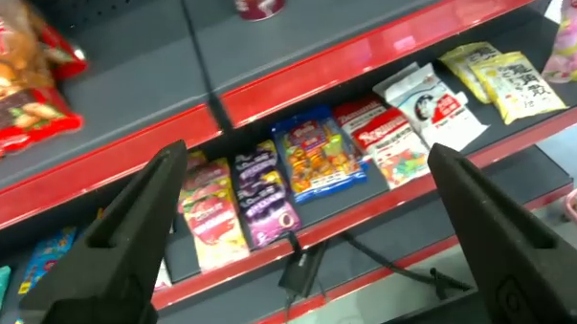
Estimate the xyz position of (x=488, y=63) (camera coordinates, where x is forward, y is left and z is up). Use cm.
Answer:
(78.4, -49.8, 24.5)

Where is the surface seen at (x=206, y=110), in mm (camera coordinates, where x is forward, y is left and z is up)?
(344, 90, 56)

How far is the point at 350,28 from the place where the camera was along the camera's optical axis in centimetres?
34.7

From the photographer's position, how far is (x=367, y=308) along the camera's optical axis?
99.6cm

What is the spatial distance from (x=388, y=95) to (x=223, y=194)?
0.450m

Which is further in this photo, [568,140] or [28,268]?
[568,140]

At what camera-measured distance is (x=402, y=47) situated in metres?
0.356

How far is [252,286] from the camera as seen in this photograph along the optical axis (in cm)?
99.2

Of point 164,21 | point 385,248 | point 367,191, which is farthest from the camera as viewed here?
point 385,248

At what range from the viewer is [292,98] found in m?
0.356

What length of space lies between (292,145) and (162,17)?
15.12 inches

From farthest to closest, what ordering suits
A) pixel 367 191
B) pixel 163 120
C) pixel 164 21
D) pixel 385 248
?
pixel 385 248
pixel 367 191
pixel 164 21
pixel 163 120

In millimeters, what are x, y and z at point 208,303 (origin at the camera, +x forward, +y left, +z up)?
(996, 257, -456)

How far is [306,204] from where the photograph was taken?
695 mm

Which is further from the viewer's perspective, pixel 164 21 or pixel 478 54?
pixel 478 54

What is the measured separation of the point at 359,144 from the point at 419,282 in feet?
1.893

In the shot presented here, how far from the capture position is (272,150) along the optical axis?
2.543 feet

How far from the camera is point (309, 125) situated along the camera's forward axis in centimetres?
77.3

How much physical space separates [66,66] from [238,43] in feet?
0.846

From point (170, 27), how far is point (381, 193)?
0.509 m

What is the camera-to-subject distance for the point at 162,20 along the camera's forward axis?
1.569 ft

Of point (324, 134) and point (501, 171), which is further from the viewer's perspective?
point (501, 171)

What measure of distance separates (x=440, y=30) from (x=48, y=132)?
0.469 m
